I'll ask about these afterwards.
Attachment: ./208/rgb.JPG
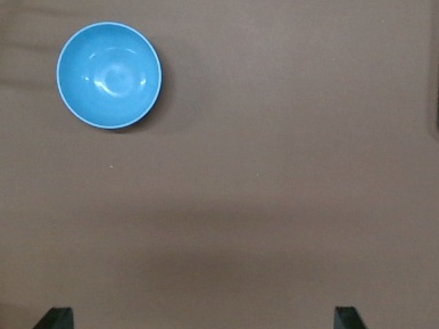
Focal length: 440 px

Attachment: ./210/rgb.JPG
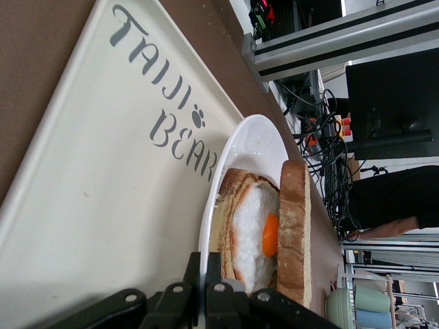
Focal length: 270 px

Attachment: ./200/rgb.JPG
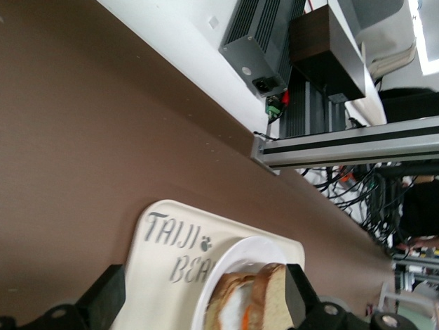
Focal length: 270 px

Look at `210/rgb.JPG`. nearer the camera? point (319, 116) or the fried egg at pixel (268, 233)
The closer one is the fried egg at pixel (268, 233).
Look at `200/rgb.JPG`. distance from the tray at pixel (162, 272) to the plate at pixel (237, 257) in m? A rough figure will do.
Estimated: 0.12 meters.
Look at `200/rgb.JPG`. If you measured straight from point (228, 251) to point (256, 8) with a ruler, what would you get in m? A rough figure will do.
0.35 meters
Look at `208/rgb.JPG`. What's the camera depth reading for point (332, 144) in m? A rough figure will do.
Around 0.62 meters.
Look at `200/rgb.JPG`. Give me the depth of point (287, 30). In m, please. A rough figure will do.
Around 0.46 meters.
